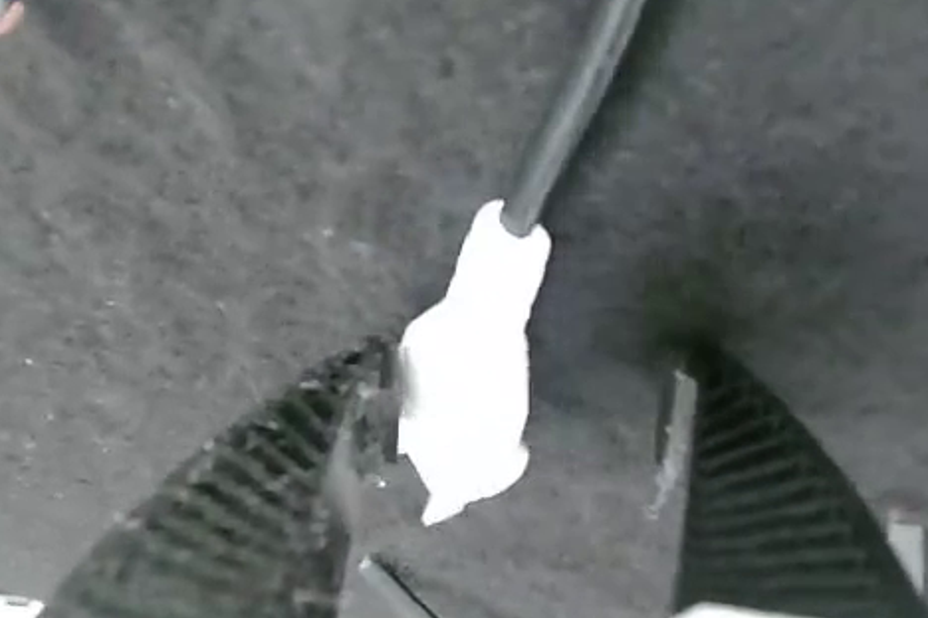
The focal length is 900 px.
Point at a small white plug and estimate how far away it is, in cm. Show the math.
Position in the image: (464, 385)
Opposite edges: (398, 355), (528, 369)
Size in pixels = √((528 − 398)² + (369 − 355)²) = 131 px
Real size ≈ 1.9 cm
Depth = focal length × real size ÷ size in pixels = 900 × 1.9 ÷ 131 = 13.1 cm
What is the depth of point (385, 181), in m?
0.110
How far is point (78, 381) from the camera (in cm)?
16.6
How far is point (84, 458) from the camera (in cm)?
18.9
